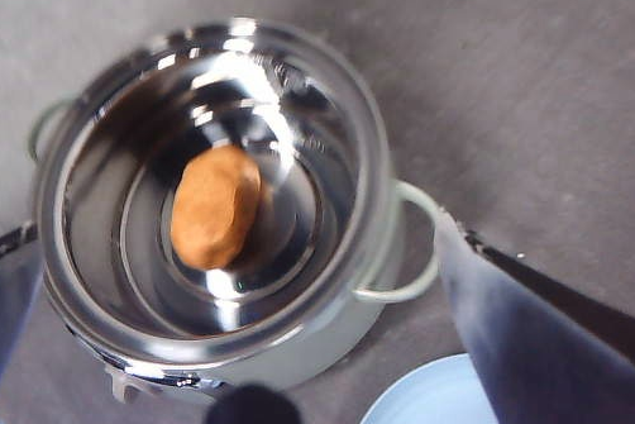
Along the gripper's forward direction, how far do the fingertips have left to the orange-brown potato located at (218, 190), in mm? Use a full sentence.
Along the tool axis, the orange-brown potato located at (218, 190) sits beyond the tool tip by 227 millimetres.
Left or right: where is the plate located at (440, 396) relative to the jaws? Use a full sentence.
Compared with the jaws, the plate located at (440, 396) is off to the right.
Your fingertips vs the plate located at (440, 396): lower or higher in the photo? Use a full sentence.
The fingertips are higher in the photo.
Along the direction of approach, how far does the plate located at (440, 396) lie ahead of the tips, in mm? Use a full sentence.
Only counting the approach direction, the plate located at (440, 396) is forward of the fingertip plane by 169 millimetres.
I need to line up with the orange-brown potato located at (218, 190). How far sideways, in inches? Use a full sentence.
The lateral offset of the orange-brown potato located at (218, 190) from the gripper fingertips is 0.7 inches left.
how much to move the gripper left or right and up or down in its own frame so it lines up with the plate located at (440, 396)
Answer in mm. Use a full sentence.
The sideways and vertical offset from the gripper's axis to the plate located at (440, 396) is 128 millimetres right and 225 millimetres down.
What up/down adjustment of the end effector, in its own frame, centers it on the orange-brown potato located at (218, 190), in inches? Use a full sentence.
In gripper coordinates, the vertical correction needed to align with the orange-brown potato located at (218, 190) is 4.1 inches down.
